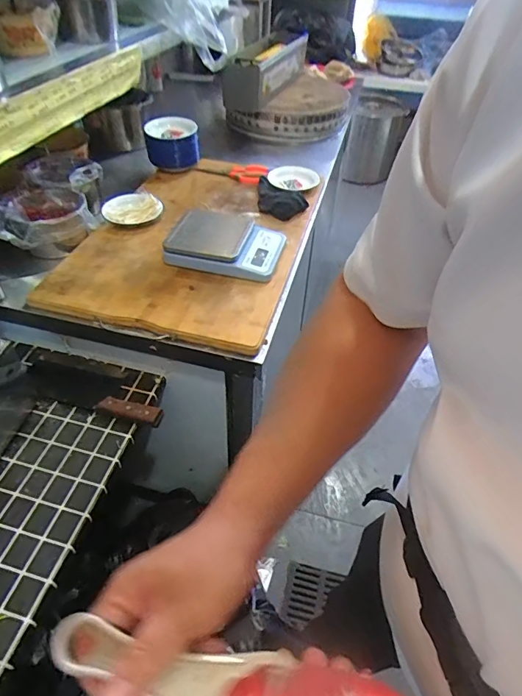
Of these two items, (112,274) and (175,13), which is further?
(175,13)

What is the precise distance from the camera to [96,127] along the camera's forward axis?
1138 millimetres

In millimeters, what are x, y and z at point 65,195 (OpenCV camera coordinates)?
(-420, -327, 954)

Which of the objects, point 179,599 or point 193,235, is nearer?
point 179,599

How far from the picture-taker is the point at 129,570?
11.87 inches

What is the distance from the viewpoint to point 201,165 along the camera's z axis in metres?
1.224

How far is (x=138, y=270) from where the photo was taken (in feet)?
2.925

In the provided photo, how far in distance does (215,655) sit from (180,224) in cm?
80.8

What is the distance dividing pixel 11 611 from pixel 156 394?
1.284ft

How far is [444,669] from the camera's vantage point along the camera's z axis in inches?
11.02

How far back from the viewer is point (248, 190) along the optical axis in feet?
3.859

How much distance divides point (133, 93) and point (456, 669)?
145.1cm

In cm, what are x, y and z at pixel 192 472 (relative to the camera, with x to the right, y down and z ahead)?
(-17.0, 31.2, 111.4)

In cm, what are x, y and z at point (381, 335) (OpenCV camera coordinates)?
(10.7, -1.1, 39.6)

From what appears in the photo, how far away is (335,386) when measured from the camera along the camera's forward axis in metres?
0.390

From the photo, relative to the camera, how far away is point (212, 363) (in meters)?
0.780

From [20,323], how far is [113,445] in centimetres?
30.2

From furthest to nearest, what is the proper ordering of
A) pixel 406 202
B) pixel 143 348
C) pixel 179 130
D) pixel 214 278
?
pixel 179 130 → pixel 214 278 → pixel 143 348 → pixel 406 202

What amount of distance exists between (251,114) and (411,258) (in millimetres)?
1373

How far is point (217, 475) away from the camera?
1119 mm

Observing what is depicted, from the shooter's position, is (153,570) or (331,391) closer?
(153,570)

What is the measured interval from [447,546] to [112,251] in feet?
2.750

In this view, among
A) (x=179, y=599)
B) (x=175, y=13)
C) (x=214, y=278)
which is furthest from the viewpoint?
(x=175, y=13)
